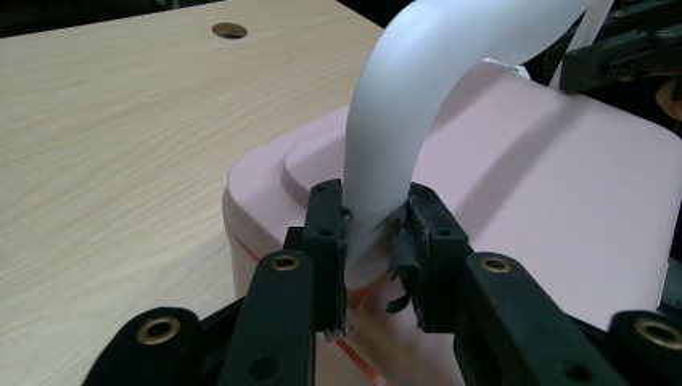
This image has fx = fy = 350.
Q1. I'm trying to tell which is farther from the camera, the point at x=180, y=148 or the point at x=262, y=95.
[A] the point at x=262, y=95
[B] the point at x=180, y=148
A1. [A]

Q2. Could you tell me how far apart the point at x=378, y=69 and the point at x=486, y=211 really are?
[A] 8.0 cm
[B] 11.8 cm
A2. [A]

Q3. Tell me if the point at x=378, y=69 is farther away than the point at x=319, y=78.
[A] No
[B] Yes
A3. [A]

